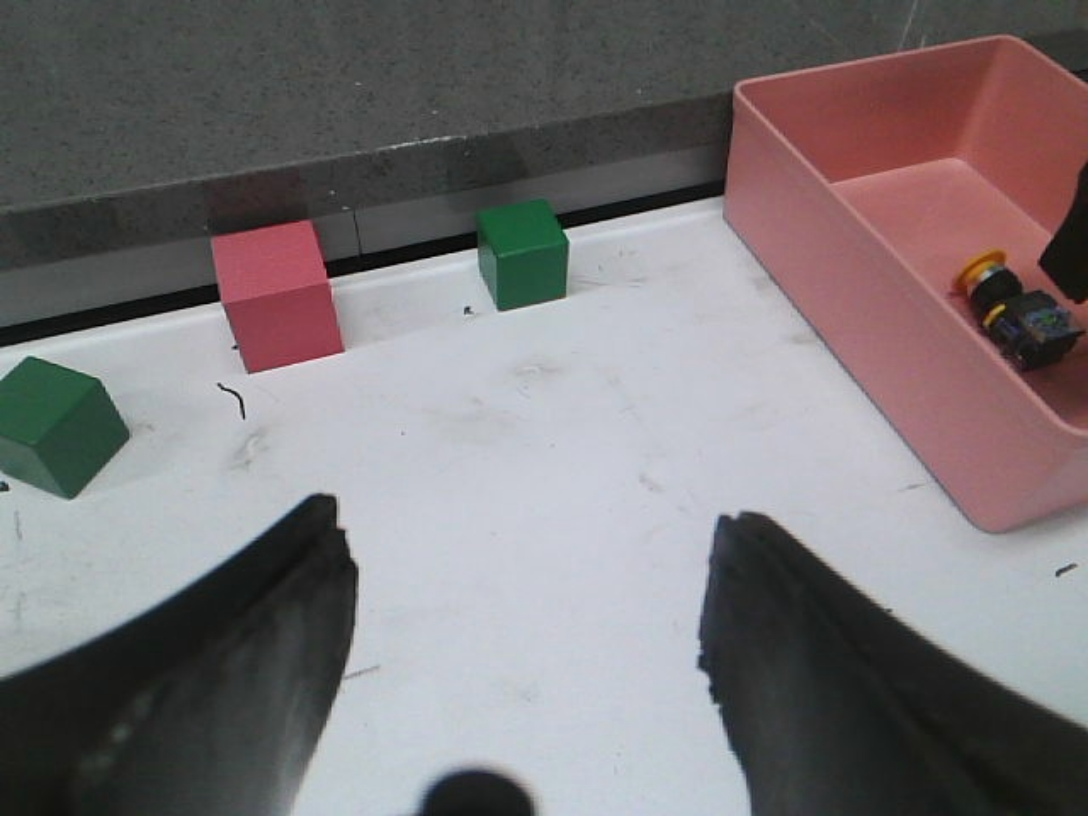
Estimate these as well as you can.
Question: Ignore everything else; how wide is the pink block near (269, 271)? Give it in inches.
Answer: 2.2

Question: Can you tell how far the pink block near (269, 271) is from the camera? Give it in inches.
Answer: 19.1

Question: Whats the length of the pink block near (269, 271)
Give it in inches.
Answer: 3.2

